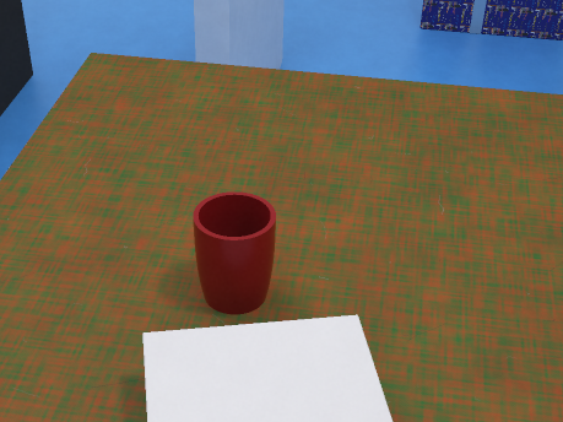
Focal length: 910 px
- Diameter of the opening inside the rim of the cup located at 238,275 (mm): 52
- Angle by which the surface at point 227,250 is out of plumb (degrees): 0
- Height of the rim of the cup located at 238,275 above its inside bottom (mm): 71
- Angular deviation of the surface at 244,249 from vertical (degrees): 0
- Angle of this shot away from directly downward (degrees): 55
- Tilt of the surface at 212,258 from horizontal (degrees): 89
